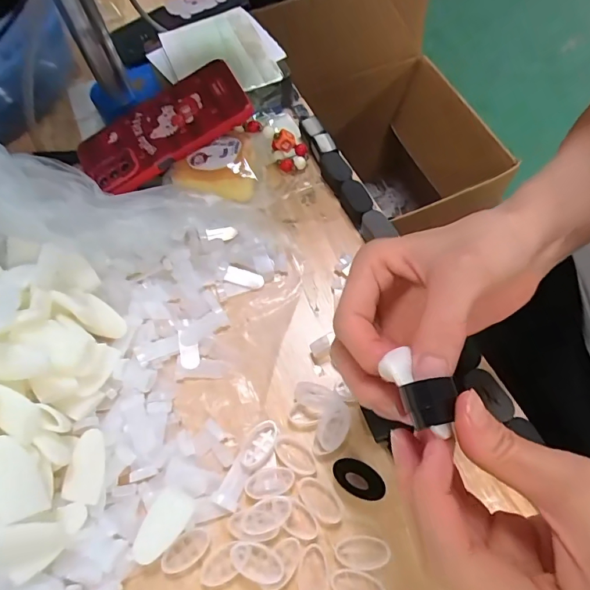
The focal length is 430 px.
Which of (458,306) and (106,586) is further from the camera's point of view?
(106,586)

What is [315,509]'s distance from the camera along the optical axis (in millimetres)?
276

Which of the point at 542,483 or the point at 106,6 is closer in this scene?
the point at 542,483

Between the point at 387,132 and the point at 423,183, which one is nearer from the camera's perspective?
the point at 387,132

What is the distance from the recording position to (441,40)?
4.829ft

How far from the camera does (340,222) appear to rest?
1.260ft

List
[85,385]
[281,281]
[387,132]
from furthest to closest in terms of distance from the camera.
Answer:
[387,132]
[281,281]
[85,385]

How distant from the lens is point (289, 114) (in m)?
0.447

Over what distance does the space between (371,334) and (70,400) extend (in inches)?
8.44

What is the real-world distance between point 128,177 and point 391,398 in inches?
12.31

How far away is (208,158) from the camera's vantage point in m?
0.372

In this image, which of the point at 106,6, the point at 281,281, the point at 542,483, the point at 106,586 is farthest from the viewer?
the point at 106,6

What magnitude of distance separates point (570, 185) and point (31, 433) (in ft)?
1.156

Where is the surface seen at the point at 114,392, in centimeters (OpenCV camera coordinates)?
(-13.0, 7.1, 31.4)

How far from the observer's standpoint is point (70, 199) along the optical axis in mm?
323

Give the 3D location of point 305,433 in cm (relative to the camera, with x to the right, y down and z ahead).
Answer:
(0.7, 9.7, 30.1)

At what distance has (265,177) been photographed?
39.7cm

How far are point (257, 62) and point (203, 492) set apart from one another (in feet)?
1.277

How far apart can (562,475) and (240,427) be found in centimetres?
20.4

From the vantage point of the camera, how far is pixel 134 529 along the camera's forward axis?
270 mm

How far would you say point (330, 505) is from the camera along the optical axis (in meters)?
0.277

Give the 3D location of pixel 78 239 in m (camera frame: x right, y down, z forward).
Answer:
(-0.167, -0.042, 0.334)

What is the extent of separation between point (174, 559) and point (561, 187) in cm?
31.9
